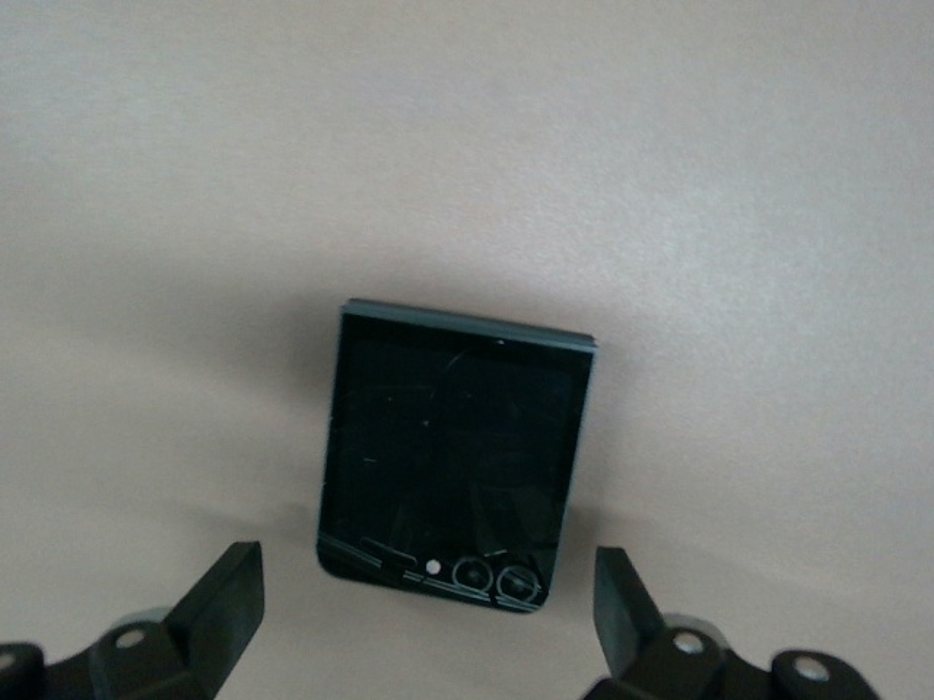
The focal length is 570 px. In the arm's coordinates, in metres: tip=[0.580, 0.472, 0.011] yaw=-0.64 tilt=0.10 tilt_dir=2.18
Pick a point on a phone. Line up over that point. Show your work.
Phone: pixel (451, 461)
Spot straight below the gripper: (434, 555)
Offset right in the image ~ 0.005 m
Offset up in the image ~ 0.028 m
Image right, in the arm's axes = (cos(yaw), sin(yaw)) = (cos(-0.64), sin(-0.64)) = (0.802, -0.597)
Image up, in the arm's axes = (-sin(yaw), cos(yaw)) = (0.597, 0.802)
Move = offset right * image right + offset up * image up = 0.005 * (0.802, -0.597) + 0.028 * (0.597, 0.802) = (0.021, 0.019) m
Target = tip + move = (0.580, 0.472) + (0.021, 0.019) = (0.601, 0.491) m
Length of the move = sqrt(0.021**2 + 0.019**2) = 0.028 m
Lined up already (within 0.02 m)? 0.028 >= 0.02, so no
